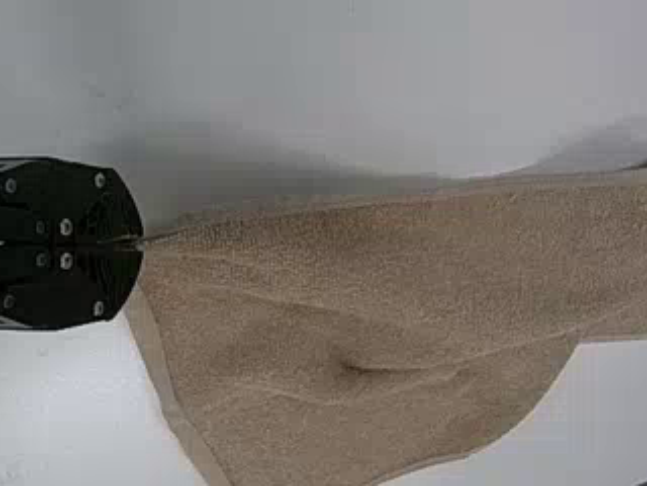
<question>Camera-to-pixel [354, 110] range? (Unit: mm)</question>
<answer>242</answer>
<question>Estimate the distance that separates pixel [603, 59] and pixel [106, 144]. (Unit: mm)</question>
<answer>291</answer>
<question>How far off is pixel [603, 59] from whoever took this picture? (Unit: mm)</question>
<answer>277</answer>
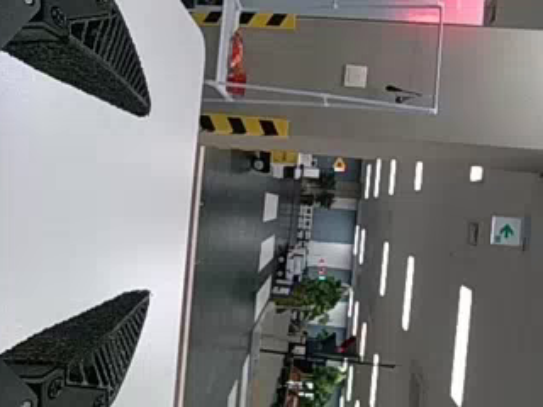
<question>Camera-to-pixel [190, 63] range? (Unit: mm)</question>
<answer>585</answer>
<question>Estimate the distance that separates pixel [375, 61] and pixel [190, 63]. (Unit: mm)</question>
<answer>1758</answer>
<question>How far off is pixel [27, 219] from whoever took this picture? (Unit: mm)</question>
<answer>297</answer>
